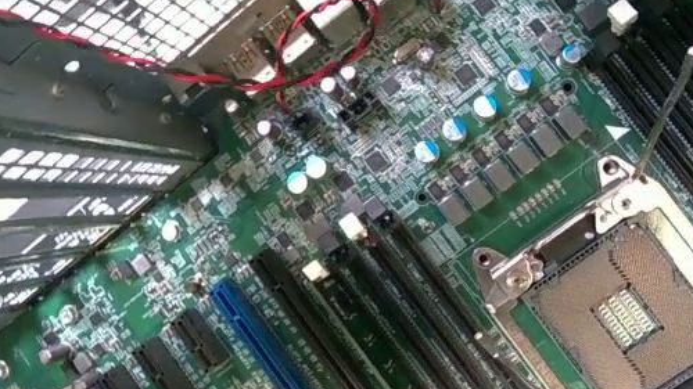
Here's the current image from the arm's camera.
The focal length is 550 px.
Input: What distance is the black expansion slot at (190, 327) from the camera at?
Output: 21.1 cm
